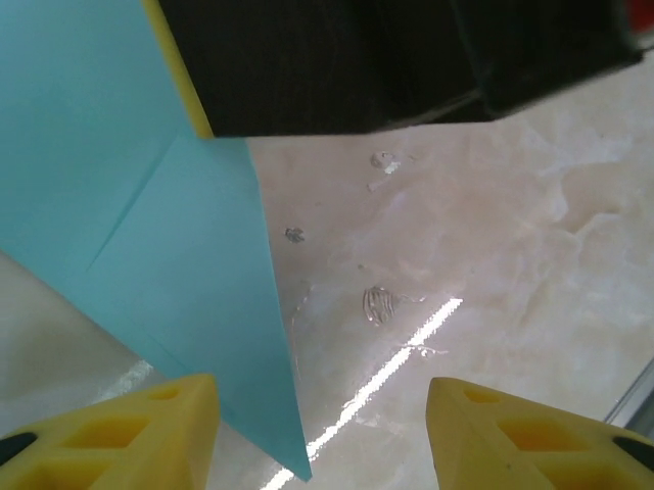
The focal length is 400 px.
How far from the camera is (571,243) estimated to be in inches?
6.95

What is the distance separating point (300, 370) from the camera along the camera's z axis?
0.481ft

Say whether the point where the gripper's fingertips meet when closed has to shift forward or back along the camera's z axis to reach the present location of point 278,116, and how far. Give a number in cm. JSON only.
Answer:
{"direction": "back", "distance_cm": 2.6}

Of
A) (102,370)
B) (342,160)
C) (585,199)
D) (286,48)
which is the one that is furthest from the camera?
(585,199)

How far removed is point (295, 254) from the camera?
0.151 metres

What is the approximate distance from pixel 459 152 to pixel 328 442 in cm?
12.7

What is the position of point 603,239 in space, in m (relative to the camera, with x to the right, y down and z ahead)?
(0.128, -0.004, 0.180)

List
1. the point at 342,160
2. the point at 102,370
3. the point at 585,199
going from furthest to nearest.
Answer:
the point at 585,199, the point at 342,160, the point at 102,370

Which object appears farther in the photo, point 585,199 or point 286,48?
point 585,199

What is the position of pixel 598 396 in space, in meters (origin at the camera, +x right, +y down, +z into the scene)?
(0.120, 0.064, 0.171)

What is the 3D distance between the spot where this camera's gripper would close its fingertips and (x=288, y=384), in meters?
0.050

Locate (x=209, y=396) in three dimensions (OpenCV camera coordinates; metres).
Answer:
(-0.024, 0.032, 0.087)

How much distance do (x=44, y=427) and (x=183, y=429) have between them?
0.072 ft

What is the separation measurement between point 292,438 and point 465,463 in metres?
0.085

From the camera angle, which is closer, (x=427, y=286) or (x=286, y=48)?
(x=286, y=48)

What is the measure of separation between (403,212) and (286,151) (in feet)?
0.170

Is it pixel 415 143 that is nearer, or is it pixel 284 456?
pixel 284 456

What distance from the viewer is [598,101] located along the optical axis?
0.188 metres

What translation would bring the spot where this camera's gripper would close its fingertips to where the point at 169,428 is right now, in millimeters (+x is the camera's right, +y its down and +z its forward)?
(-26, -4, -28)

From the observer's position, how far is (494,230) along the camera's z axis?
169 mm

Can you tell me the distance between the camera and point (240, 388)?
134 millimetres

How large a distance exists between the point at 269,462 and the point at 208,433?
65 mm

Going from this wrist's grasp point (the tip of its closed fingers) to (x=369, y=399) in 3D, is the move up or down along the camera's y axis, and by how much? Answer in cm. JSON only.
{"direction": "down", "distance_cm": 2.2}

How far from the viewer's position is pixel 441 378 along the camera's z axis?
0.087 meters

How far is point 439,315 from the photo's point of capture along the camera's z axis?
0.525 ft

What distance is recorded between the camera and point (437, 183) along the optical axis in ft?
0.545

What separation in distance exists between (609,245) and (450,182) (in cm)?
8.3
